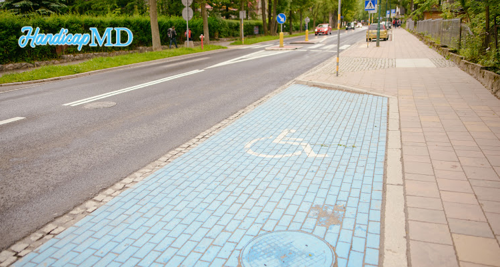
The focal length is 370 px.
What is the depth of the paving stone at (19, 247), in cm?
375.6
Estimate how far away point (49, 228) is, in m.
4.074
